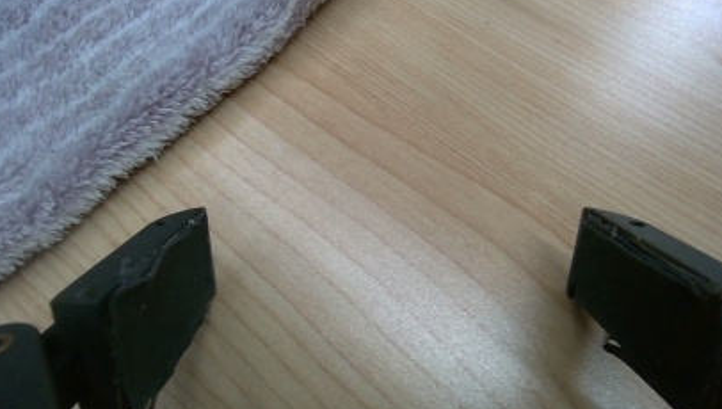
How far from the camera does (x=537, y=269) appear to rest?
0.336ft

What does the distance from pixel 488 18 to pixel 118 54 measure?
12.9 cm

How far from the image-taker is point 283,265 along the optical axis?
10.2cm

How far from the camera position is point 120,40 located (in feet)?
0.397

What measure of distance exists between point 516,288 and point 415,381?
35mm

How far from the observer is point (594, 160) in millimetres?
117

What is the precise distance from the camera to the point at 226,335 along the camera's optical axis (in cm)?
9.4

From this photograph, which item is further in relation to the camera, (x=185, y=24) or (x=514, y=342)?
(x=185, y=24)

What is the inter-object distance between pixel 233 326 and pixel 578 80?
0.437 ft

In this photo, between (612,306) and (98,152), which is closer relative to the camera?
(612,306)

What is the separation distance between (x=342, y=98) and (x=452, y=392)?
9.1cm

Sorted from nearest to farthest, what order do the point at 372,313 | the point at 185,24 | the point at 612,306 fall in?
the point at 612,306 → the point at 372,313 → the point at 185,24

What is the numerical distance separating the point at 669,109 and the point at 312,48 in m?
0.122

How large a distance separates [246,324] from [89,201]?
57 mm

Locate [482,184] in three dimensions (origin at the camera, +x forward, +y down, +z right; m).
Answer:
(0.114, -0.006, 0.036)

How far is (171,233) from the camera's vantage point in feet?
0.236

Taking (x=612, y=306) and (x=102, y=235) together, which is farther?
(x=102, y=235)

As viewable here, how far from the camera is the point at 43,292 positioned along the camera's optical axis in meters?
0.098

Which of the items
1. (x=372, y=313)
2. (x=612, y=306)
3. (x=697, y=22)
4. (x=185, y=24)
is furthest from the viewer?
(x=697, y=22)

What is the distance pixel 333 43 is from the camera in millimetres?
139

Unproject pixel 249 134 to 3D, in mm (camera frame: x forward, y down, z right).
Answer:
(121, -22, -35)

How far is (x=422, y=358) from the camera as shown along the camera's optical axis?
9.2 centimetres

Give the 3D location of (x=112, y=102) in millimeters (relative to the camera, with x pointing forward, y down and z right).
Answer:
(110, -30, -72)
